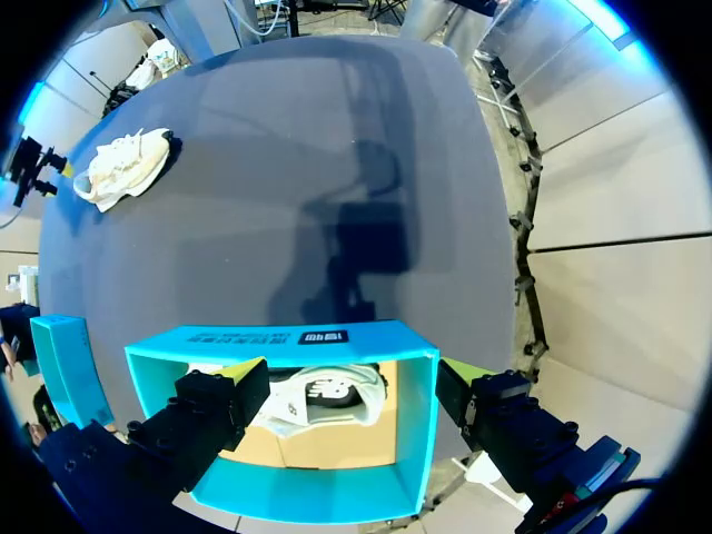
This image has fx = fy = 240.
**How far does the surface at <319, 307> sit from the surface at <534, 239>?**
Estimated: 128.9 cm.

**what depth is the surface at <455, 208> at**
It's 35.5 cm away.

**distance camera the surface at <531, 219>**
116.3 cm from the camera.

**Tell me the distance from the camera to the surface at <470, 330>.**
Roughly 35.5 cm.

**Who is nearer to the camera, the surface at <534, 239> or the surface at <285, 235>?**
The surface at <285, 235> is in front.

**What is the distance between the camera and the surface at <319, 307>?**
Somewhere near 33.6 cm.

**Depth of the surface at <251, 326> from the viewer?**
The depth is 32.7 cm.

